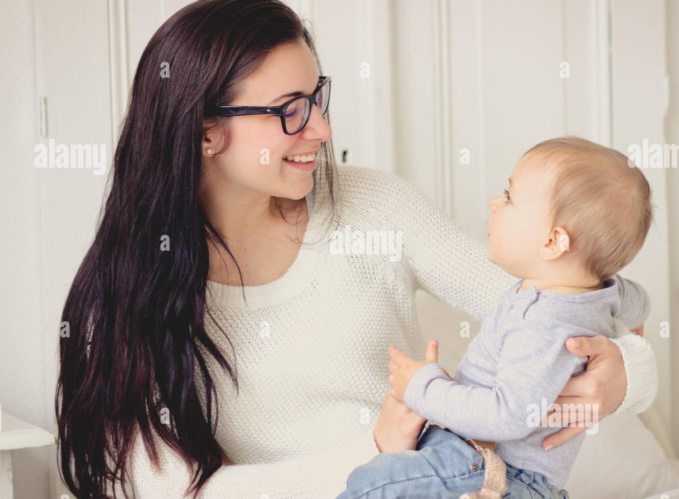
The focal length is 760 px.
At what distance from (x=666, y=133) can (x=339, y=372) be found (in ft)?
4.46

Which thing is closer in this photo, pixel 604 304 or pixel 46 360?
pixel 604 304

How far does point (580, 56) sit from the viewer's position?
2106 mm

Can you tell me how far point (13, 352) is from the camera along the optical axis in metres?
1.70

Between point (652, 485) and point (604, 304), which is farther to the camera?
point (652, 485)

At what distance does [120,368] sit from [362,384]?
16.0 inches

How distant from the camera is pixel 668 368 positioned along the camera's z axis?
2.10 meters

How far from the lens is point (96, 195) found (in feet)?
5.73

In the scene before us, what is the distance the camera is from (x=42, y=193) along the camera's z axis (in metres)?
1.71

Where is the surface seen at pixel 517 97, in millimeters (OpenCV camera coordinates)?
(479, -410, 2058)

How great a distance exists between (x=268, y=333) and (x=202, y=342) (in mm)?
116

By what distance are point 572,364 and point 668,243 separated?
1.31 m

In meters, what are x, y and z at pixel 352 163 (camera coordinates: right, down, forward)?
(0.03, -0.22, 1.93)

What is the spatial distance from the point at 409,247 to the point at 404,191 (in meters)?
0.11

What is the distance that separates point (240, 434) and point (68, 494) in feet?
2.10

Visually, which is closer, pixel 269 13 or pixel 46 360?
pixel 269 13

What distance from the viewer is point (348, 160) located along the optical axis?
1.93m

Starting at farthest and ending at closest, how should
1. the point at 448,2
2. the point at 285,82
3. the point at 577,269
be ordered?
the point at 448,2 → the point at 285,82 → the point at 577,269

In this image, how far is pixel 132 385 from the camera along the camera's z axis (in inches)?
49.8

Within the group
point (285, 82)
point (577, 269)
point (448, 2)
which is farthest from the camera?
point (448, 2)

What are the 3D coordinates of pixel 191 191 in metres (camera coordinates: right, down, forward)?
(-0.24, -0.09, 1.26)

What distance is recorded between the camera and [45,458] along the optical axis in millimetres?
1741

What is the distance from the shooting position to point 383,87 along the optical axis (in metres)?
1.92
